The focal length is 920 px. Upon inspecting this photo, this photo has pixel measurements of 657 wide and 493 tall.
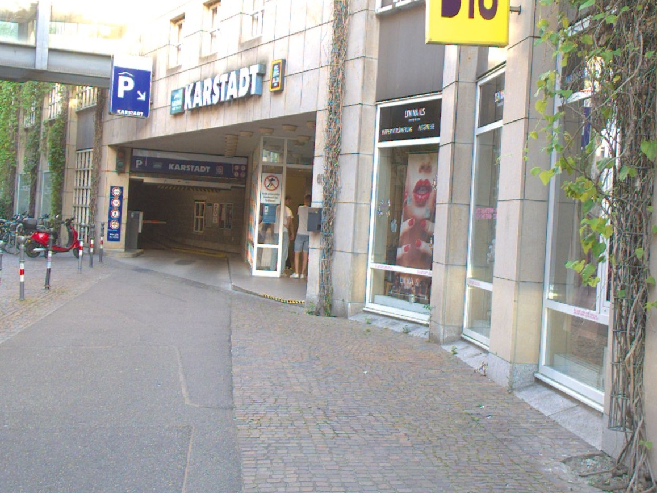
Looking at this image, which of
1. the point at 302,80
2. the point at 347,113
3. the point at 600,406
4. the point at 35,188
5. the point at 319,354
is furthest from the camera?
the point at 35,188

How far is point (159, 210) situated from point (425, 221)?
90.5 ft

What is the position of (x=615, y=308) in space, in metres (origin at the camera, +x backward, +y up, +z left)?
(-7.05, -0.46, -2.21)

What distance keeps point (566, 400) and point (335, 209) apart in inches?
293

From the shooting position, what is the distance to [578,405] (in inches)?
302

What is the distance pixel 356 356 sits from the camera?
34.2 ft

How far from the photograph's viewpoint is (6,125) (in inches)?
1651

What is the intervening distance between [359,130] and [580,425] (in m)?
7.92

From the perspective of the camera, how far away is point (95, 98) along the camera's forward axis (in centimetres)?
3079

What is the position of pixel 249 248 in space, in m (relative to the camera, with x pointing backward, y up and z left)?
(-26.21, -0.05, 2.25)

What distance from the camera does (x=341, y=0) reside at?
1479cm

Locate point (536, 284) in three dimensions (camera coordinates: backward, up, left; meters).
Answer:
(-8.76, -0.35, -1.99)

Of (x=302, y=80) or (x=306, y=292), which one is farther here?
(x=306, y=292)

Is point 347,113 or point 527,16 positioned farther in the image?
point 347,113

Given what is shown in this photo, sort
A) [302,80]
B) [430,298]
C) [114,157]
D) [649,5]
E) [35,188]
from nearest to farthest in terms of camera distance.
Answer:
1. [649,5]
2. [430,298]
3. [302,80]
4. [114,157]
5. [35,188]

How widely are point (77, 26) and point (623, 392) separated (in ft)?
78.5

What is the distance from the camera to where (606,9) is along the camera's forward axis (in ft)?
19.2

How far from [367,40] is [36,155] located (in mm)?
26322

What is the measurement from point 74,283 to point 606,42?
594 inches

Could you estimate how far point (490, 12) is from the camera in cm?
894

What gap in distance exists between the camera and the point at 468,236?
11691 millimetres

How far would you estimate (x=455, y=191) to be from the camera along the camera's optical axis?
11.7m

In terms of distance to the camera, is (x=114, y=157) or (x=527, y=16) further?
(x=114, y=157)
